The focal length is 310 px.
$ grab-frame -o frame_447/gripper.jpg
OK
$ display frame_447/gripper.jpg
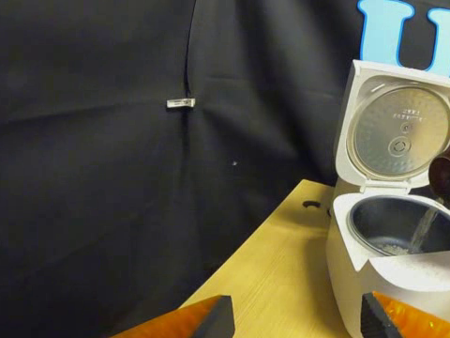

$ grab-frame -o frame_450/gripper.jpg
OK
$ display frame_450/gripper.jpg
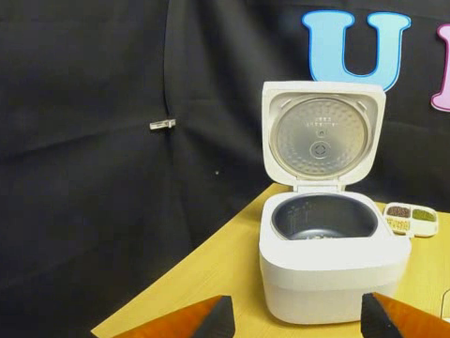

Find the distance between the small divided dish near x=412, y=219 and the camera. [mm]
703 mm.
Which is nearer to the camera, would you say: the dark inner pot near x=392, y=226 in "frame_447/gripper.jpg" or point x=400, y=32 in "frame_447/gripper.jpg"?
The dark inner pot near x=392, y=226 in "frame_447/gripper.jpg".
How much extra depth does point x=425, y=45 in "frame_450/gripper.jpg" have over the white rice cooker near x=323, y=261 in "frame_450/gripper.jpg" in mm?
266 mm.
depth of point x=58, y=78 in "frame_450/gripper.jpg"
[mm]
749 mm.
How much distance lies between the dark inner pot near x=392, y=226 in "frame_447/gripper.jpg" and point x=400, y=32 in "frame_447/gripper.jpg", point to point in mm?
601 mm.
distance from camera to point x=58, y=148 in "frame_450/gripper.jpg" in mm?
804 mm.
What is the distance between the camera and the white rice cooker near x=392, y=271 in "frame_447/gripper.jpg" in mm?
274 mm.
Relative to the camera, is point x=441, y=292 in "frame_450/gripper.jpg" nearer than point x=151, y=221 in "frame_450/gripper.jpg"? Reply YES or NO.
YES.
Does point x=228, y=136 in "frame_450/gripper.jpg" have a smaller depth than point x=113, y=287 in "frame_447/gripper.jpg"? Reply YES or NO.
NO.
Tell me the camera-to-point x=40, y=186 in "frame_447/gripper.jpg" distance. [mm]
627 mm.
